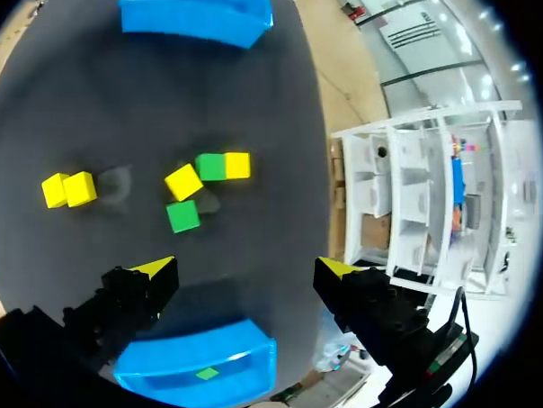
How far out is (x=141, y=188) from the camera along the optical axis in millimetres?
179

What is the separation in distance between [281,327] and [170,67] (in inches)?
18.27

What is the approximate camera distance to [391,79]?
2.190 m

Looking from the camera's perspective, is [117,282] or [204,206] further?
[204,206]

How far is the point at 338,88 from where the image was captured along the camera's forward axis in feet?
4.924

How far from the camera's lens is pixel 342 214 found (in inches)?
60.04

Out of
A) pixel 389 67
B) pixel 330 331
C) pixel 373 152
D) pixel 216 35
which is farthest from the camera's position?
pixel 389 67

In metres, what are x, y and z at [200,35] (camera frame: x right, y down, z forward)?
(-0.100, -0.255, 0.188)

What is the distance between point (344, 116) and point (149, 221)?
69.99 inches

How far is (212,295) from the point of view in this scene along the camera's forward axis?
0.761ft

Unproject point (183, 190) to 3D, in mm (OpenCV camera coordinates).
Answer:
(-91, -13, 182)

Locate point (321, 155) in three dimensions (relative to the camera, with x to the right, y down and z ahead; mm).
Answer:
(92, -87, 332)

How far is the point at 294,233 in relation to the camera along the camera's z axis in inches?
11.95

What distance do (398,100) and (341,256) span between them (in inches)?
97.26

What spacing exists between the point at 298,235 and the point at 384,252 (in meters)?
1.692

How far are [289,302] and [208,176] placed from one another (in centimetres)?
25.7

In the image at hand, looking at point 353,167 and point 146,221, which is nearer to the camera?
point 146,221

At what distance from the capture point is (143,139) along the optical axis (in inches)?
6.88

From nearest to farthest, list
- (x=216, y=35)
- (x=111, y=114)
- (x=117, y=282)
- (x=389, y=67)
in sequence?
(x=117, y=282)
(x=111, y=114)
(x=216, y=35)
(x=389, y=67)

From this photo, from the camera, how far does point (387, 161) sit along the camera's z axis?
1.195 meters

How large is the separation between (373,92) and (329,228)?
2525 mm

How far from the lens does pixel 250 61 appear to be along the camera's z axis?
0.802 ft

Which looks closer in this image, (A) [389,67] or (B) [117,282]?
(B) [117,282]
